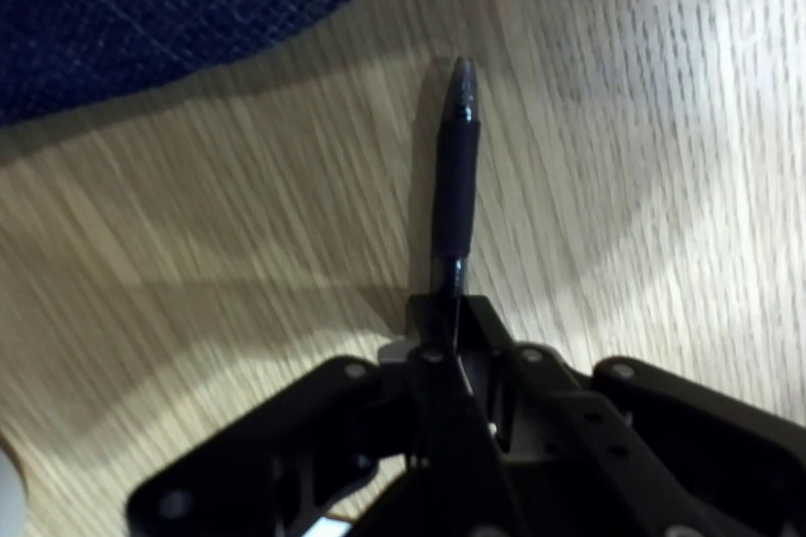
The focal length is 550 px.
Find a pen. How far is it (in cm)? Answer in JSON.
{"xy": [458, 136], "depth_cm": 14.9}
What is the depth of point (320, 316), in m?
0.170
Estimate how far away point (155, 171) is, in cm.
14.9
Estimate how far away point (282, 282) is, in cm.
16.5
